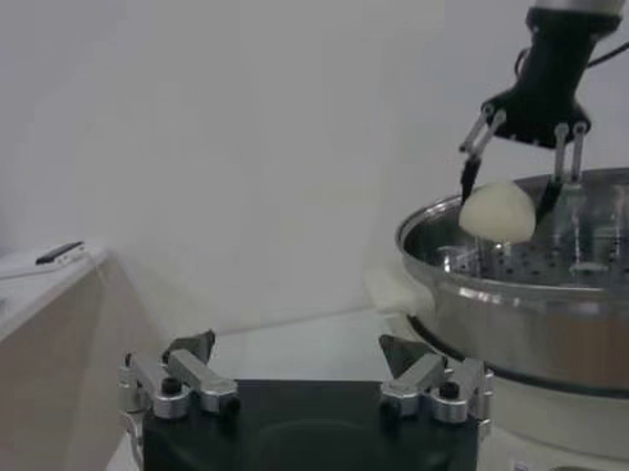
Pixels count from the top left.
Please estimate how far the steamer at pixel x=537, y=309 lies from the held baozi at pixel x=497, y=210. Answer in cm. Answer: 18.0
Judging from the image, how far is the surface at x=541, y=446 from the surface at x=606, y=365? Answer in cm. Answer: 9.2
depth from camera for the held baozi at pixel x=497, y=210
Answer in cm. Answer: 43.2
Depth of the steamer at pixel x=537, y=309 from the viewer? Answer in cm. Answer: 27.2
